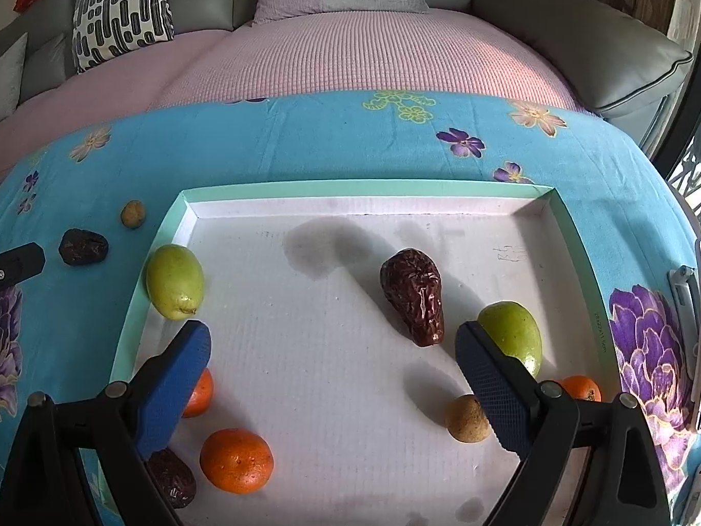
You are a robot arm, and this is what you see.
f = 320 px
1. To narrow the gap between the big green fruit located at (x=173, y=269) and the dark date located at (x=410, y=278) by nudging only the dark date located at (x=410, y=278), which side of the dark date located at (x=410, y=278) do you touch, left or right, in the camera's view?
right
2. If the robot exchanged the positions of the big green fruit located at (x=173, y=269) and the dark date located at (x=410, y=278), would the big green fruit located at (x=173, y=269) appear on the right or left of the dark date located at (x=410, y=278)?
right
